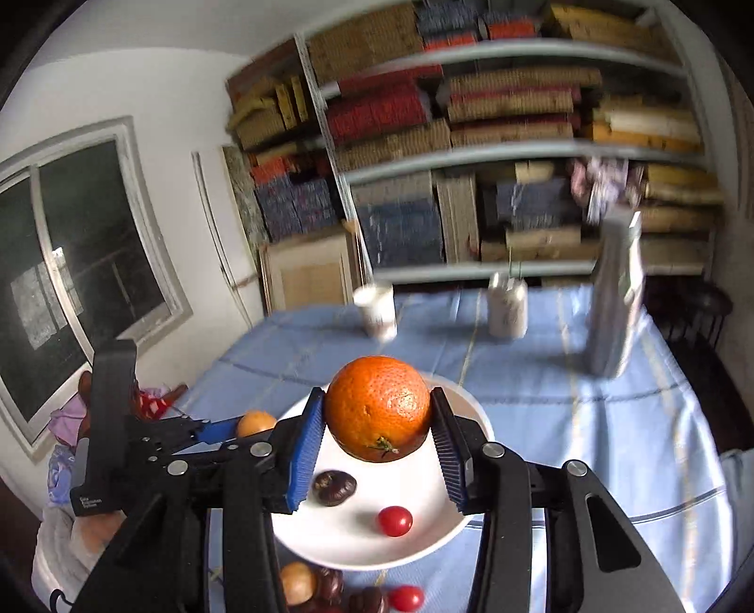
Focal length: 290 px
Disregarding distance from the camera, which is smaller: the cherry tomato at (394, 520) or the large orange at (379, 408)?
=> cherry tomato
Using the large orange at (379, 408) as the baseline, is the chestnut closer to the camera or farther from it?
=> farther
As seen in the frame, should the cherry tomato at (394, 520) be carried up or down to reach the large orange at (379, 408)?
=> up
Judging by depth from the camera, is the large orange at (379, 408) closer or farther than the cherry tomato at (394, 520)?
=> closer
